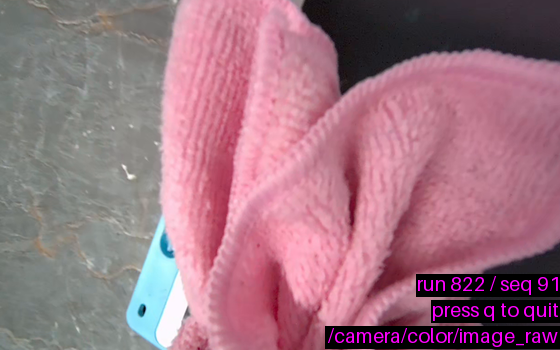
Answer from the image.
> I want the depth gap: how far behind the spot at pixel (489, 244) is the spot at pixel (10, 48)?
It's 9.5 centimetres farther away.
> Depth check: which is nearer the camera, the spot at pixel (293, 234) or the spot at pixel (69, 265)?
The spot at pixel (293, 234), by the look of it.
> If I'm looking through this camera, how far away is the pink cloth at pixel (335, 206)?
About 7.2 centimetres from the camera.
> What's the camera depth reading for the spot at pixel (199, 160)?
Looks like 7.9 centimetres.
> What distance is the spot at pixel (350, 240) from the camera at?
About 7.3 centimetres.
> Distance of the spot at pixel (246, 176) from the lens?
7.5 centimetres from the camera.
